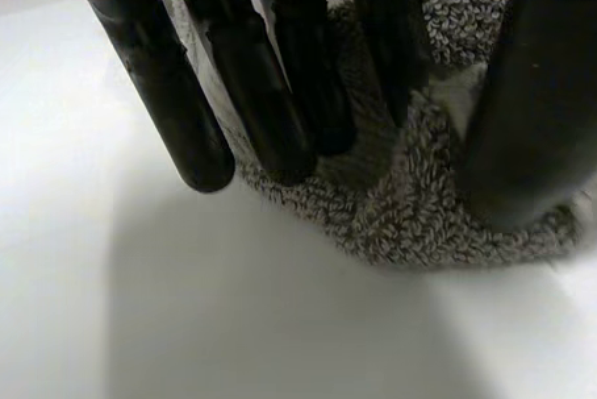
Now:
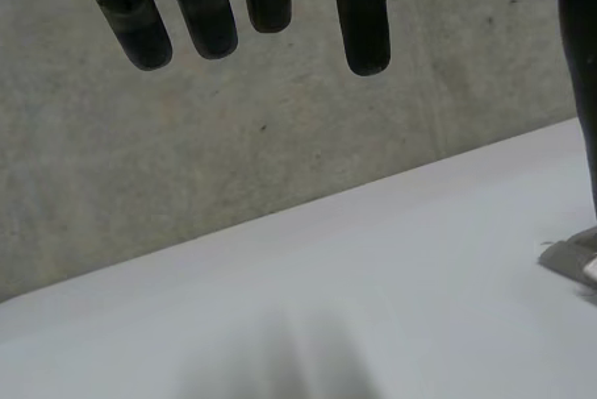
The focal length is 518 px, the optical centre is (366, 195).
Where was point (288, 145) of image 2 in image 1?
out of view
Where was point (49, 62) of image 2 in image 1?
out of view
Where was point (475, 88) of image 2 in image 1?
out of view
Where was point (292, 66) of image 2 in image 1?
out of view
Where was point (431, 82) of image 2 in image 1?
out of view
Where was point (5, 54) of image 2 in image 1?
out of view
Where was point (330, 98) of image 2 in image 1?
out of view
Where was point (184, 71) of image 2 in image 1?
out of view
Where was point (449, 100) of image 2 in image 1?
out of view
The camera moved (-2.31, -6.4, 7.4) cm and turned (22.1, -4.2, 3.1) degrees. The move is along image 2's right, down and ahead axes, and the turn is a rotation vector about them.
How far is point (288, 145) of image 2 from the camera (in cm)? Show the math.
In image 1: out of view, so can't triangulate
Depth by eye ≈ 60.7 cm
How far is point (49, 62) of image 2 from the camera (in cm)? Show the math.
In image 1: out of view, so can't triangulate
Depth by eye ≈ 52.9 cm
